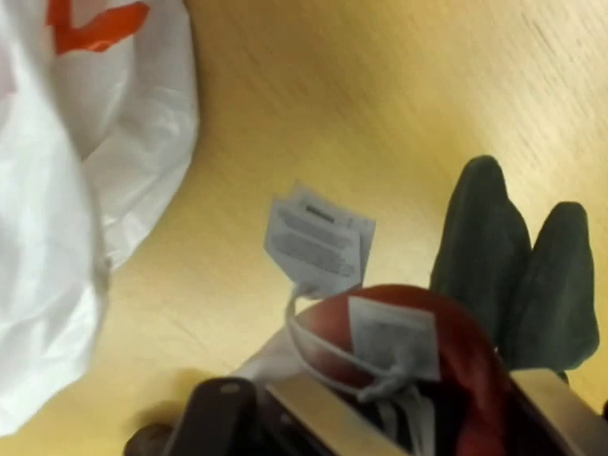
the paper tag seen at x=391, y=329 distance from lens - 128 mm
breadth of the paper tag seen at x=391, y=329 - 14 mm
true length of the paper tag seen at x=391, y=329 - 19 mm
